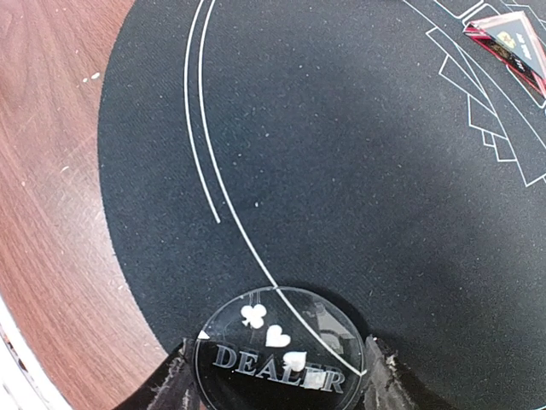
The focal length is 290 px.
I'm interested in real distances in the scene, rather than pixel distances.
**Question:** Quick check: how far is pixel <464, 122> from pixel <351, 223>? Tell me briefly.
**Answer:** About 7.3 cm apart.

**Question:** What's the z-distance of pixel <84, 195> from the camera? Tell me briefly.
**Answer:** Roughly 11.2 cm from the viewpoint.

**Question:** what is distance of pixel <178, 78> to the camera
Tell me briefly.
**Answer:** About 11.8 cm from the camera.

**Question:** Which has the larger depth value, pixel <351, 223> or pixel <148, 32>? Tell me briefly.
**Answer:** Looks like pixel <148, 32>.

